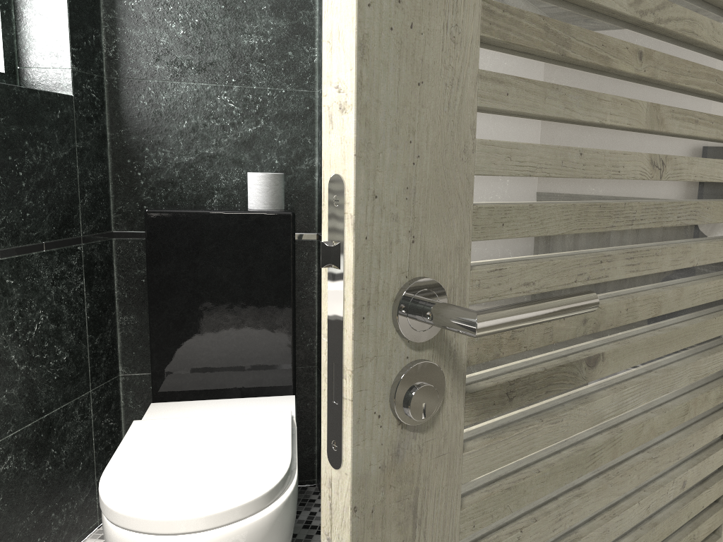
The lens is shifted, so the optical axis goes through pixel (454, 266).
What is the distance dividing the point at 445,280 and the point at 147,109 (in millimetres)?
2057

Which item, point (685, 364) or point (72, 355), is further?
point (72, 355)

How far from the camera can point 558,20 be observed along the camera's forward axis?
0.66 meters

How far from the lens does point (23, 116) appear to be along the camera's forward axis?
1.82 meters

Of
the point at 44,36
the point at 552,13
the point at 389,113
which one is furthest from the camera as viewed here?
the point at 44,36

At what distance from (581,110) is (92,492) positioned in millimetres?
2326

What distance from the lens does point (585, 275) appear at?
76 centimetres

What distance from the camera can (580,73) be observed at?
73 cm

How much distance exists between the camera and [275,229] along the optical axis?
218 centimetres

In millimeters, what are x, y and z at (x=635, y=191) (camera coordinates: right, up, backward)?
(250, 103, -852)

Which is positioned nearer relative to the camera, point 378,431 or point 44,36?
point 378,431

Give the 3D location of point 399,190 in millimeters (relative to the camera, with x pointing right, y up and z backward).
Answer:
(-48, 67, -547)

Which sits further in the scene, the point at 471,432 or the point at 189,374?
the point at 189,374

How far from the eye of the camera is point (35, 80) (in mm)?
2030

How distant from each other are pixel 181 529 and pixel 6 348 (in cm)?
85

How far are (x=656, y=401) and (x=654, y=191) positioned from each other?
1.11 ft

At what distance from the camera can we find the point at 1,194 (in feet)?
5.74

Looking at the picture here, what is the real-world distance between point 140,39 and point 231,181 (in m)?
0.58

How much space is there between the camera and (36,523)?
1.95 meters

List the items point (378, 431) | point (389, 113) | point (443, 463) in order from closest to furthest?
point (389, 113)
point (378, 431)
point (443, 463)

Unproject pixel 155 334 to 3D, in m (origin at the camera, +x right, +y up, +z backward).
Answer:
(-1.04, -0.24, -2.14)

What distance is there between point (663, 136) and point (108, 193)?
206 cm

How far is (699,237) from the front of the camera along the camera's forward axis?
100 cm
